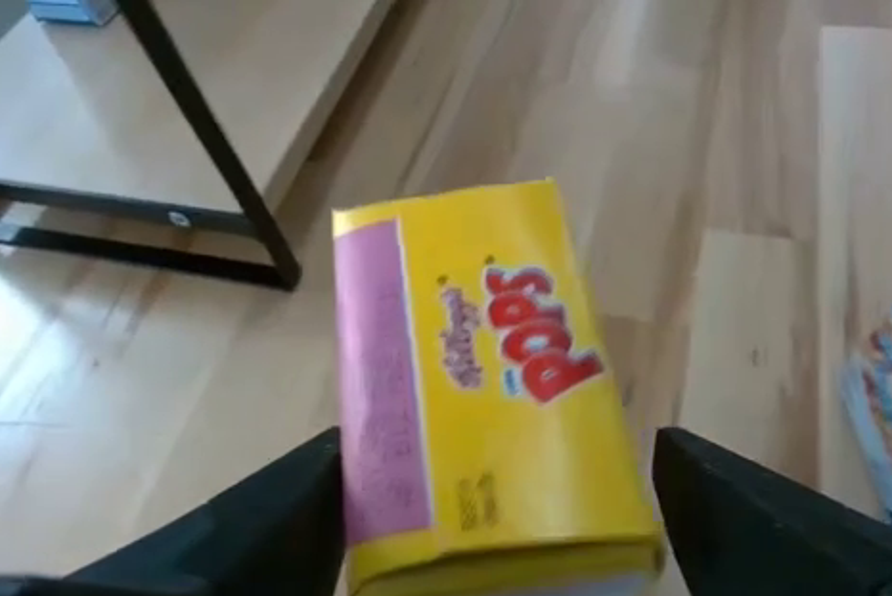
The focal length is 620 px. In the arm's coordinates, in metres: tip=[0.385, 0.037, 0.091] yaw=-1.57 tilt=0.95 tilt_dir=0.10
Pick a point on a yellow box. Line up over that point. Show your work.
Yellow box: at (506, 533)
Spot straight below the gripper: (515, 458)
Error right in the picture ~ 0.000 m
Error up in the picture ~ -0.022 m
Picture right, in the arm's axes = (cos(yaw), sin(yaw)) = (cos(-1.57), sin(-1.57)) = (0.001, -1.000)
Picture up, in the arm's axes = (-sin(yaw), cos(yaw)) = (1.000, 0.001)
Move = error right * picture right + error up * picture up = 0.000 * (0.001, -1.000) + (-0.022) * (1.000, 0.001) = (-0.022, 0.000) m
Goal = tip + move = (0.385, 0.037) + (-0.022, 0.000) = (0.363, 0.037) m
Length of the move = sqrt((-0.022)**2 + 0.000**2) = 0.022 m
Lined up already (within 0.02 m)? 0.022 >= 0.02, so no
